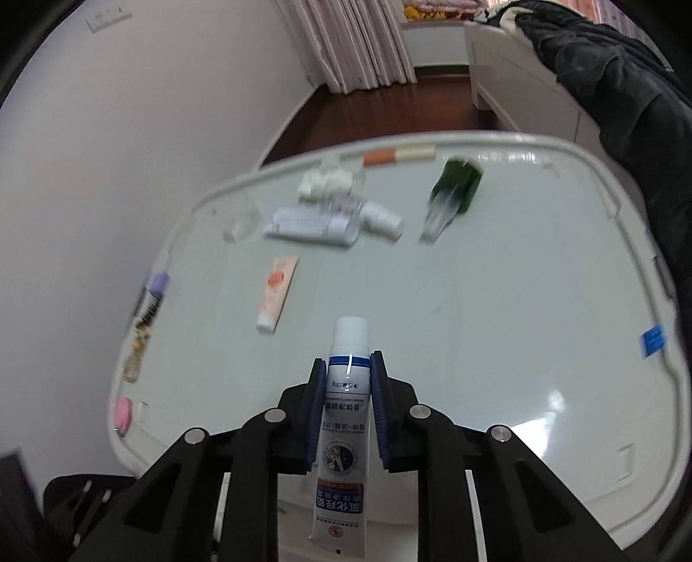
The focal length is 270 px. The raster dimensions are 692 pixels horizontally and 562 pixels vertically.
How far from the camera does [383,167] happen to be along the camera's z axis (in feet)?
0.901

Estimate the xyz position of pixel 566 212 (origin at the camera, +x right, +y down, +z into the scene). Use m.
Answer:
(0.210, -0.084, 0.183)

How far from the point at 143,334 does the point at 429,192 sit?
0.379m

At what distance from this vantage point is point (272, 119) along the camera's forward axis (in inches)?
40.24

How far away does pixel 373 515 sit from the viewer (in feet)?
0.417

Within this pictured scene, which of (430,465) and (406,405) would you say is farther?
(406,405)

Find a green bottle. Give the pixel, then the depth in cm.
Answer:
(454, 195), 20.4 cm

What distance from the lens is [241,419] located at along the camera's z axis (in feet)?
0.610

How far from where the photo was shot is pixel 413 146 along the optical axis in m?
0.270

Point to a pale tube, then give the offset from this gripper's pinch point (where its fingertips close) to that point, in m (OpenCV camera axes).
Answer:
(312, 225), offset (-0.037, -0.109, 0.125)

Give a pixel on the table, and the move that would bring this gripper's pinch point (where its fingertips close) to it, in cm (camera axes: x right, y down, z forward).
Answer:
[498,311], offset (10.5, -2.7, 4.0)

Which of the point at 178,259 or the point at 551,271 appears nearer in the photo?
the point at 551,271

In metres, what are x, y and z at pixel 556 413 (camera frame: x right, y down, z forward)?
(0.135, 0.074, 0.121)

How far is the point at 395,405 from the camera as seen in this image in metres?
0.085

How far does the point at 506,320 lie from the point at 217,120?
1020 millimetres

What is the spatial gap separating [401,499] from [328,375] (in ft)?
0.332

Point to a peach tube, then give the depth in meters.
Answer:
(277, 294), 0.235 meters

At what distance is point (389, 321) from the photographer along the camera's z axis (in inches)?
7.54

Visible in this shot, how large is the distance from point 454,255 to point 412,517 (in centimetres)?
19.4

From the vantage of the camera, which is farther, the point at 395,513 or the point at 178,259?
the point at 178,259

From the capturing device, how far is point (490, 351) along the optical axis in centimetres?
15.8
